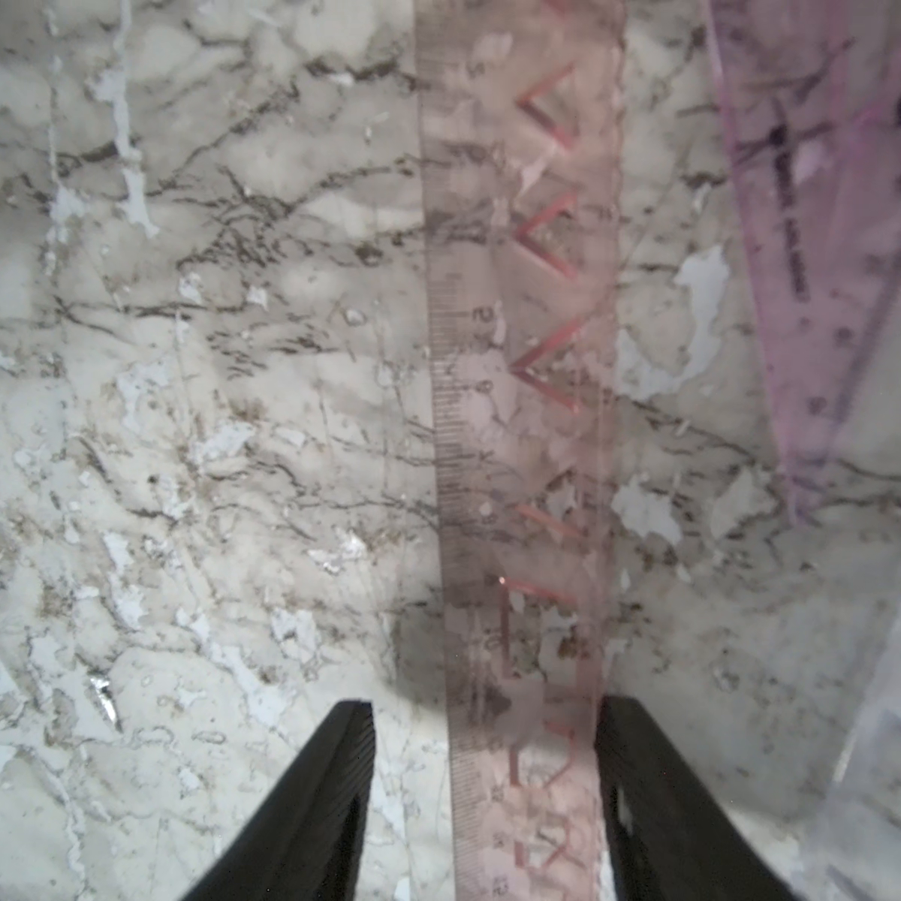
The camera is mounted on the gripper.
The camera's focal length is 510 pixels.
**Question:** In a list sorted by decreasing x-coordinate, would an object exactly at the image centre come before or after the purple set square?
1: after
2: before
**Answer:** 1

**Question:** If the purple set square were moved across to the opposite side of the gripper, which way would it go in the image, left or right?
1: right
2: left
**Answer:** 2

